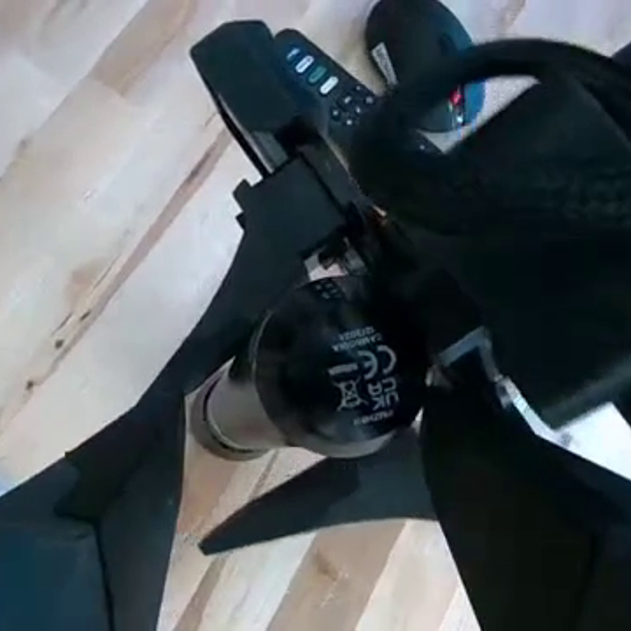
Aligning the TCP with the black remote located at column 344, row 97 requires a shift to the right.
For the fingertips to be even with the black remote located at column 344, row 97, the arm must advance 28.2 cm.
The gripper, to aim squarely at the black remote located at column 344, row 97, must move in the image up.
